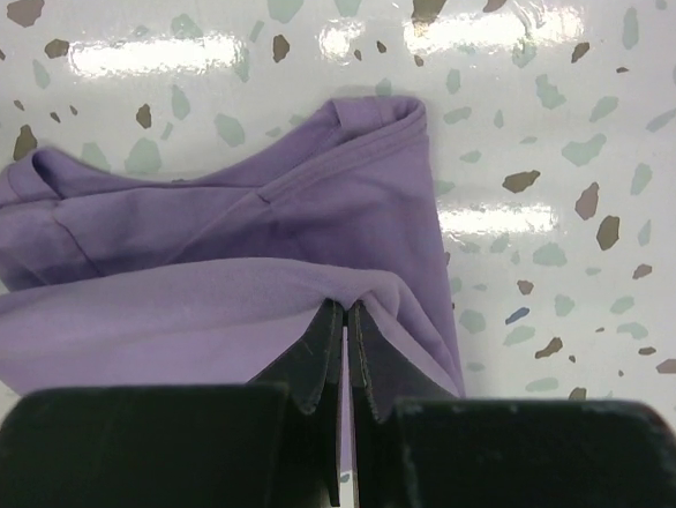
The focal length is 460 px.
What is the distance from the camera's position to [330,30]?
221 millimetres

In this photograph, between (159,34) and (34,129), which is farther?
(34,129)

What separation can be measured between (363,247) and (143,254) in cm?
12.9

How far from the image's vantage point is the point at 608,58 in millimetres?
216

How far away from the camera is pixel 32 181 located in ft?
0.829

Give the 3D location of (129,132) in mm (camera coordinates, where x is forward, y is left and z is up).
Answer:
(248, 113, 66)

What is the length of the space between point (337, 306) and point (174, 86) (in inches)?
6.62

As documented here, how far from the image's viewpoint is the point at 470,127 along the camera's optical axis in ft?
0.768

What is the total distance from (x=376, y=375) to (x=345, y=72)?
18.4 centimetres

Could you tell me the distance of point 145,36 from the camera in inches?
8.99

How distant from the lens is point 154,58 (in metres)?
0.232

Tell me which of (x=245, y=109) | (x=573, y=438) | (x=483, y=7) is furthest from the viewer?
(x=245, y=109)

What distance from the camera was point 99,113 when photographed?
24.5 centimetres

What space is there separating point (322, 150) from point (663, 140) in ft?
0.582

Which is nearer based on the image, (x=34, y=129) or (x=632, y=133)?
(x=632, y=133)

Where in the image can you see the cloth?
(203, 306)

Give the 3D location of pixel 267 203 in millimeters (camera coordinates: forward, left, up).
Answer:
(247, 38, 27)

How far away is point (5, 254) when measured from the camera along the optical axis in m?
0.267
